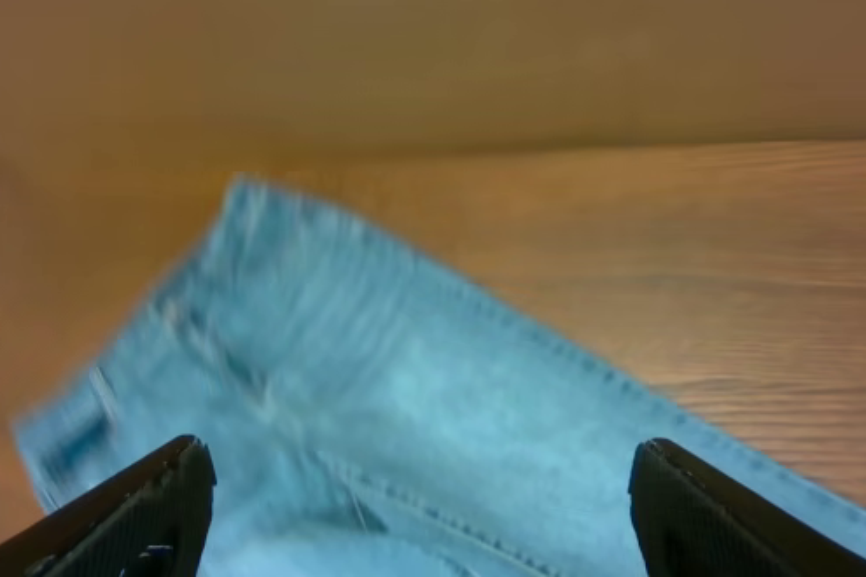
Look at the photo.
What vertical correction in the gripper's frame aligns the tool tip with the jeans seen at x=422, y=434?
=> 11.1 in down
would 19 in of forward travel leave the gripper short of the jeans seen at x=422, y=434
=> no
